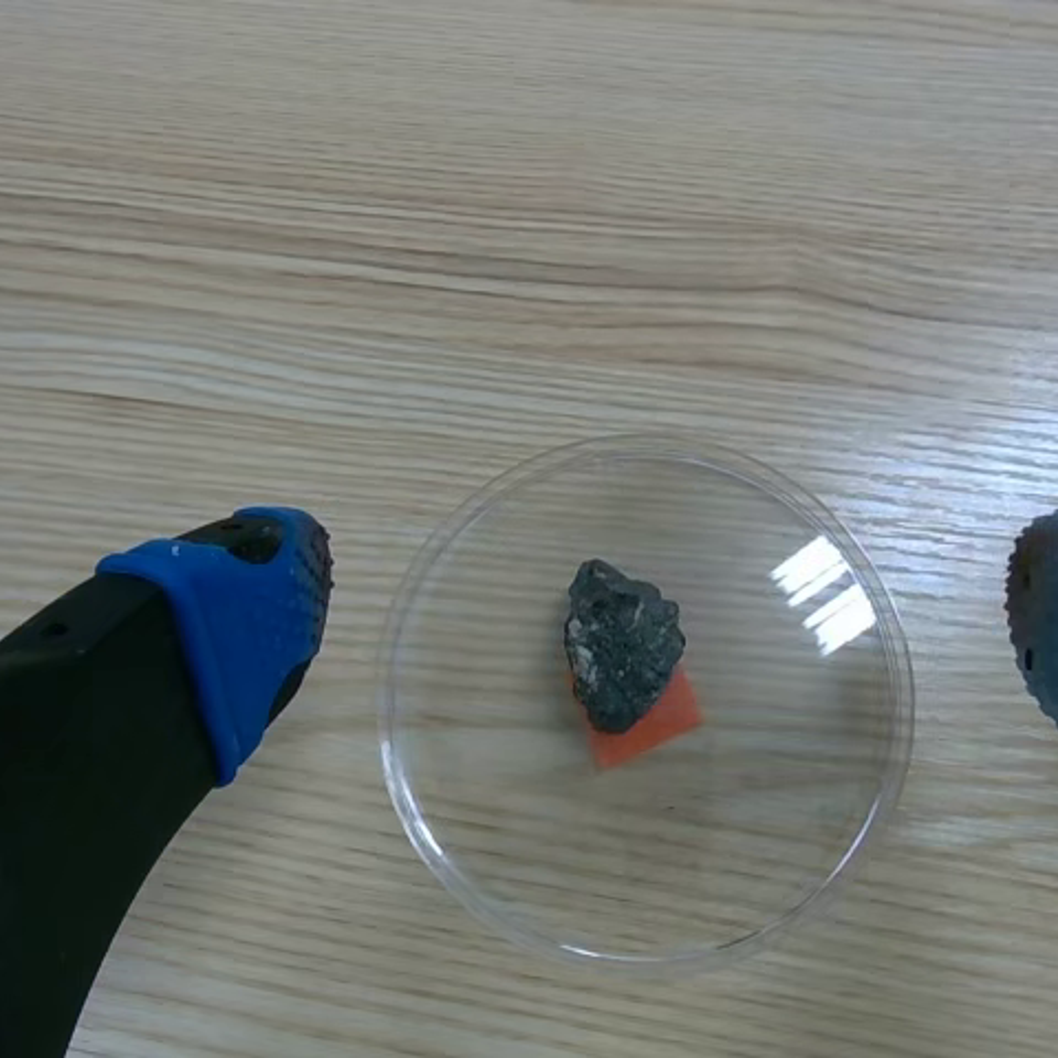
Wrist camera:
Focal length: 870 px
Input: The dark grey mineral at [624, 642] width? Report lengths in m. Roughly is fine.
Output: ~0.02 meters
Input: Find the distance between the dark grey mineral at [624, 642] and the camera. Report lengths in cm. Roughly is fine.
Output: ~15 centimeters
